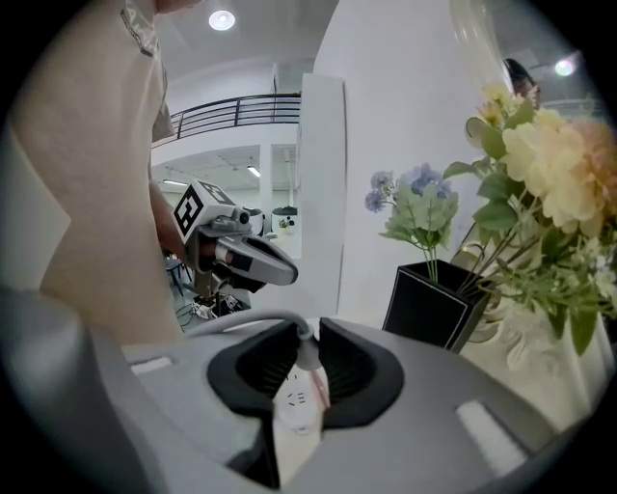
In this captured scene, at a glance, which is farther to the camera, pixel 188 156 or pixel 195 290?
pixel 188 156

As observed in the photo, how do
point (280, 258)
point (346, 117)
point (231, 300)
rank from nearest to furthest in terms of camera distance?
point (280, 258), point (346, 117), point (231, 300)

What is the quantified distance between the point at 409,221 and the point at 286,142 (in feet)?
10.334

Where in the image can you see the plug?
(306,355)

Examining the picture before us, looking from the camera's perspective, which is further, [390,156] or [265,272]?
[390,156]

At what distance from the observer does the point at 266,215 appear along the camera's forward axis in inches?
109.94

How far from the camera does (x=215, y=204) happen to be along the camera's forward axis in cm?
16.3

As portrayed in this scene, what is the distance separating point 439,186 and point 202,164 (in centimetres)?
471.2

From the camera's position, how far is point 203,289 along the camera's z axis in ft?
0.601

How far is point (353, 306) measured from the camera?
0.713 metres

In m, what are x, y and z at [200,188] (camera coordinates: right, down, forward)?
(-0.143, -0.074, 0.159)

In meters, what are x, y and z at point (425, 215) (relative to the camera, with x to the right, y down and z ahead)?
(0.160, -0.040, 0.166)

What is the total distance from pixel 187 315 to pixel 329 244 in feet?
5.658

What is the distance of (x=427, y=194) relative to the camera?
0.168 metres

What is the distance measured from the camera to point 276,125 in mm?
2449

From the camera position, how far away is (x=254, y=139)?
2470 millimetres

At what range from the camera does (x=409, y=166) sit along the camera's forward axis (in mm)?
287

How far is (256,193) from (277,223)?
134.45 inches
